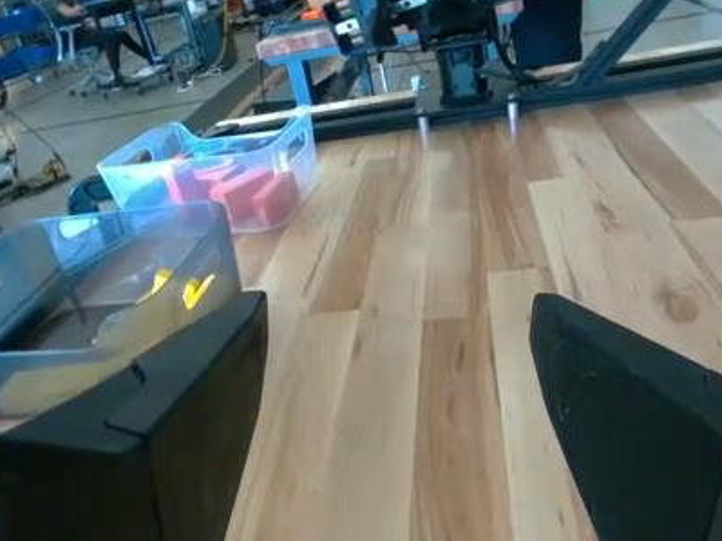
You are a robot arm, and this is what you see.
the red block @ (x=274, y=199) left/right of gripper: left
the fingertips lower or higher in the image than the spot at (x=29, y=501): higher
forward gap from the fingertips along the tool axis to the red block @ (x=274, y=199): 42.4 centimetres
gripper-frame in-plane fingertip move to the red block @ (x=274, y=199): left 8.9 centimetres, down 11.3 centimetres
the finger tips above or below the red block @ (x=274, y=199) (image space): below
